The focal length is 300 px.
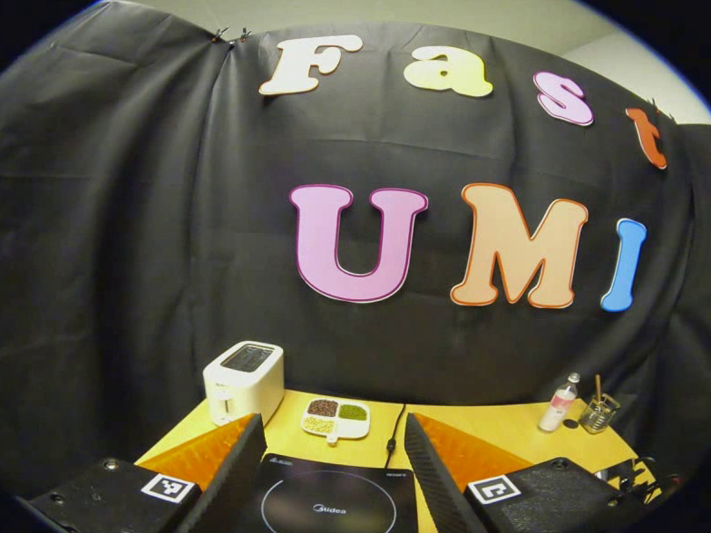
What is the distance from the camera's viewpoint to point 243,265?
0.700 meters

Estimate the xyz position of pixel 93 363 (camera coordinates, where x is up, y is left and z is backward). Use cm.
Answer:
(-24.1, 59.8, -42.3)

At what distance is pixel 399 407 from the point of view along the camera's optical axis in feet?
2.225

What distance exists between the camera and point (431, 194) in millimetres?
631

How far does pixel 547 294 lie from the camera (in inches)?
24.14

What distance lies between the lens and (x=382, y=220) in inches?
25.60

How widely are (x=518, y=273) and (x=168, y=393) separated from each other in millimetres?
987

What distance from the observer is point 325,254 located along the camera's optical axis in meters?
0.668

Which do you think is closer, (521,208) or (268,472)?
(268,472)

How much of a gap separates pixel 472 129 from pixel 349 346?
69.3cm

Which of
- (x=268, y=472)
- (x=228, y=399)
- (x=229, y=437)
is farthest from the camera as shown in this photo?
(x=228, y=399)

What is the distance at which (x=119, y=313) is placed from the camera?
0.513 metres

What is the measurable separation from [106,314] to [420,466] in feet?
2.339

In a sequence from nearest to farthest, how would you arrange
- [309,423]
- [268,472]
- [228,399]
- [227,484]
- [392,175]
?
1. [227,484]
2. [268,472]
3. [228,399]
4. [309,423]
5. [392,175]

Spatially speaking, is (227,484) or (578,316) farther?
(578,316)

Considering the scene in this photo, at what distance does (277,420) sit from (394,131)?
0.825 m

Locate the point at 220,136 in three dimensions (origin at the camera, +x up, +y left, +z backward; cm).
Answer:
(44.5, 38.5, -71.0)

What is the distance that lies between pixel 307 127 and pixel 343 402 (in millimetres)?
811

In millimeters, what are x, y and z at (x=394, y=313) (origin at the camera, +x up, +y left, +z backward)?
(-123, -91, -667)

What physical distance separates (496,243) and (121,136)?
37.74 inches

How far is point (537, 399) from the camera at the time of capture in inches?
26.67

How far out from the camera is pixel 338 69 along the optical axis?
0.667 metres

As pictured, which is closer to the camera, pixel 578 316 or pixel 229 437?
pixel 229 437
